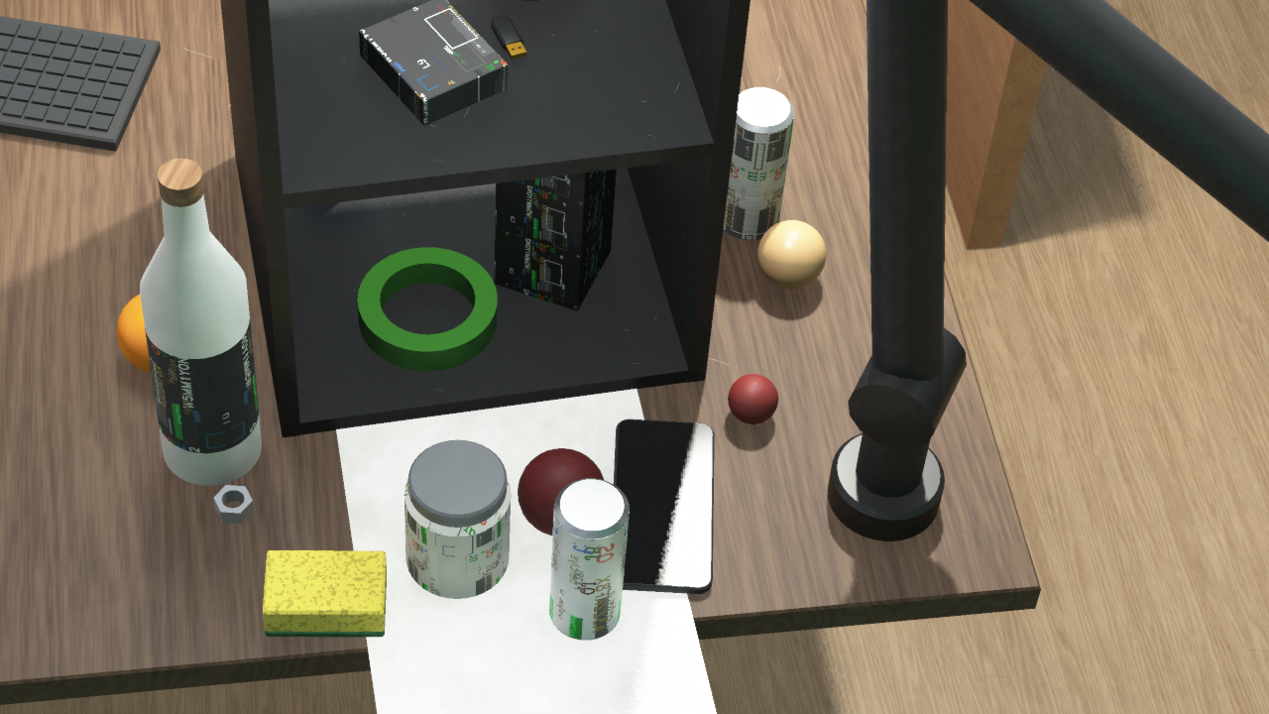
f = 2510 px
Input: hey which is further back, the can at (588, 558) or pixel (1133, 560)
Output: pixel (1133, 560)
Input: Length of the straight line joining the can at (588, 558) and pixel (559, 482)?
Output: about 0.4 ft
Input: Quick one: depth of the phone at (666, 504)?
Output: about 6.3 ft
